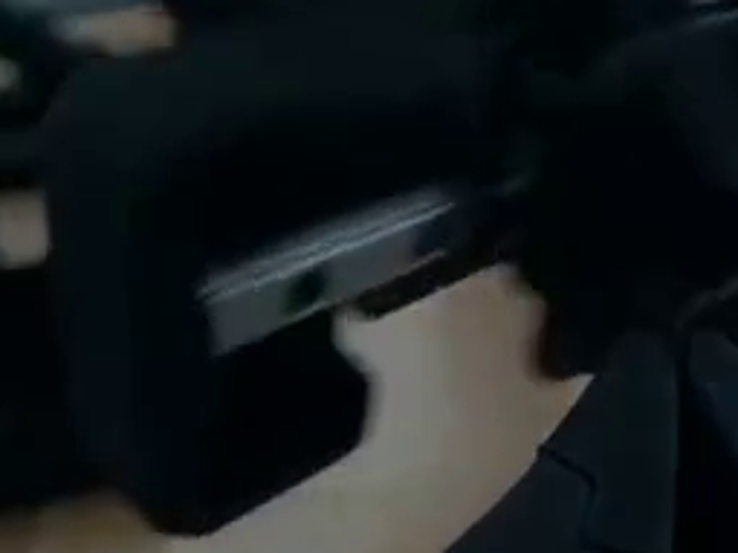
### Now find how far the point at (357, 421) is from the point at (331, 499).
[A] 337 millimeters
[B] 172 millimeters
B

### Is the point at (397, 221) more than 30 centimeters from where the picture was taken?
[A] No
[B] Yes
A

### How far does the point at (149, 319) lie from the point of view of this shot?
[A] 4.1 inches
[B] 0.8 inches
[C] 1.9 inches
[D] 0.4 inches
A

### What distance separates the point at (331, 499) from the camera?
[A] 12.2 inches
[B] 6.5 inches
A

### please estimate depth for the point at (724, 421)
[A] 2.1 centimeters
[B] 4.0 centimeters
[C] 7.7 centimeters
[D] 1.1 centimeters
C

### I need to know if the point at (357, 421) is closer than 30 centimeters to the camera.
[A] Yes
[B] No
A

